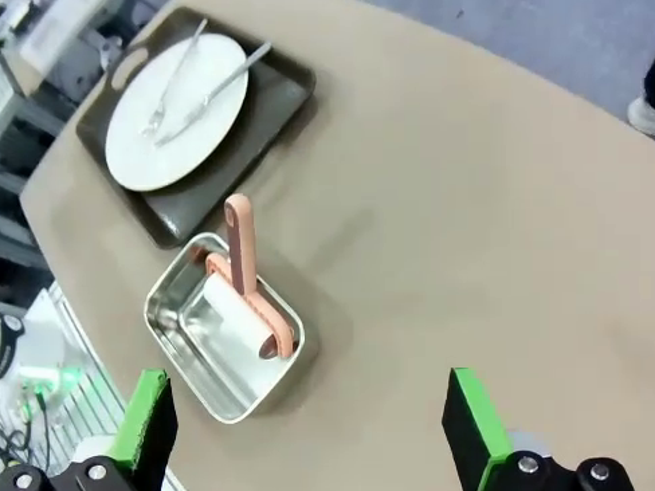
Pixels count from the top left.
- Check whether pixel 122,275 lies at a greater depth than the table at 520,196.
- Yes
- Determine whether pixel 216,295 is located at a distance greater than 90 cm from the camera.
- No
